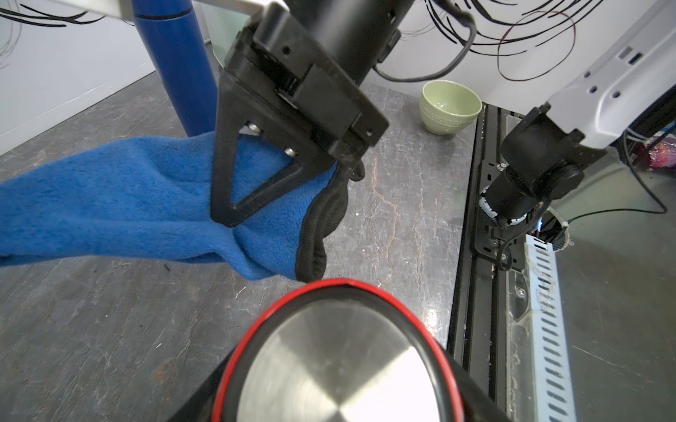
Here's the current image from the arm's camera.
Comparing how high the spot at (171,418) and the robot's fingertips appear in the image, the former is lower.
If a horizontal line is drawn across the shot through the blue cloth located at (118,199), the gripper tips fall below it.
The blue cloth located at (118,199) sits 11.6 centimeters from the gripper's fingertips.
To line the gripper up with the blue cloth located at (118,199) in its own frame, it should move 10.1 centimeters to the left and 4.4 centimeters up.
